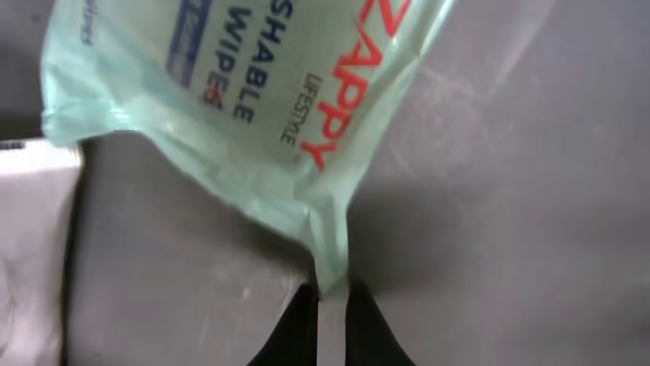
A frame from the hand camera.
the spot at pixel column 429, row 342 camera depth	10.4 cm
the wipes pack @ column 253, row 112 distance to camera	7.7 cm
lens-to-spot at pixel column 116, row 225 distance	9.8 cm
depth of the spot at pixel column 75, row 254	10.2 cm
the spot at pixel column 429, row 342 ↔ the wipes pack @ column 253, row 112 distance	8.7 cm
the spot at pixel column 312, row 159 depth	8.2 cm
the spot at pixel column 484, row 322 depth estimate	10.0 cm
